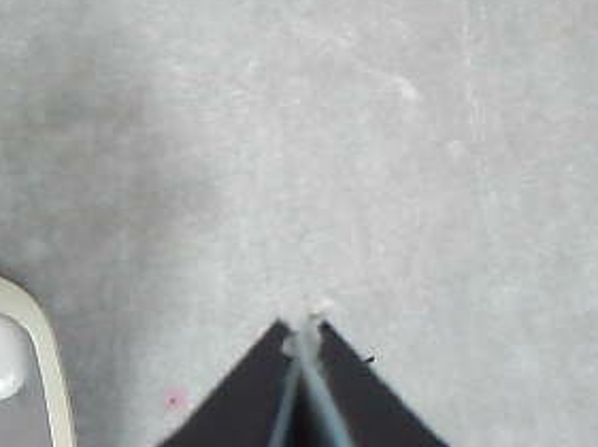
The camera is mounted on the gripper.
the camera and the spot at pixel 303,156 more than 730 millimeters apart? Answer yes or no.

No

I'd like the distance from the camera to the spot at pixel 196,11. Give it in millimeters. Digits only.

464

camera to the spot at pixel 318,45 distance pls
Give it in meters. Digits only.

0.452

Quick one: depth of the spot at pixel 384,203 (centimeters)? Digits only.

43.8

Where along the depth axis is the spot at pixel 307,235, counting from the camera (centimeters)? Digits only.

44.2

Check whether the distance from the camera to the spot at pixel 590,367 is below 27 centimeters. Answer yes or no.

No

